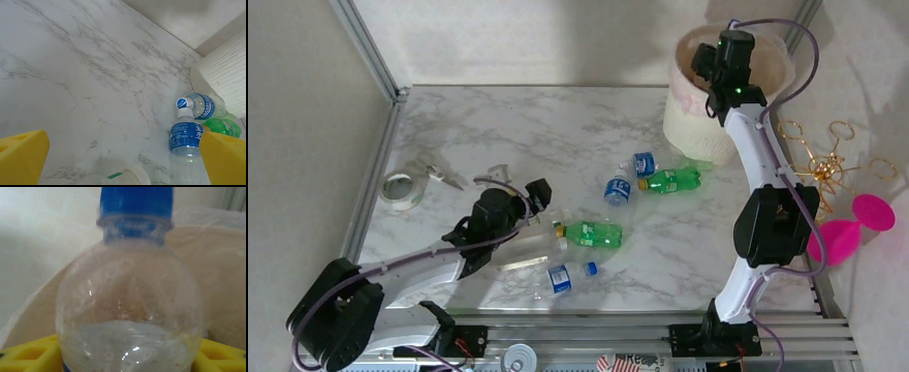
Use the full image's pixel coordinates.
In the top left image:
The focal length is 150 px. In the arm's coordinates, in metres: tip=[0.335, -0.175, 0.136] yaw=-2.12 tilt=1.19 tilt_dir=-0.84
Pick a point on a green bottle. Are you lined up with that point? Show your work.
Green bottle: at (222, 127)
Where the gripper would land if lowered vertically: (64, 162)
Gap right in the picture: about 0.327 m
Gap up in the picture: about 0.098 m
Picture right, in the arm's axes = (cos(yaw), sin(yaw)) = (cos(-2.12), sin(-2.12)) = (-0.522, -0.853)
Picture up, in the arm's axes = (-sin(yaw), cos(yaw)) = (0.853, -0.522)
Move = gap right * picture right + gap up * picture up = 0.327 * (-0.522, -0.853) + 0.098 * (0.853, -0.522) = (-0.087, -0.330) m
Goal = tip + move = (0.335, -0.175) + (-0.087, -0.330) = (0.248, -0.505) m
Distance to move = sqrt((-0.087)^2 + (-0.330)^2) = 0.341 m
Lined up (within 0.02 m)? 0.341 >= 0.02, so no
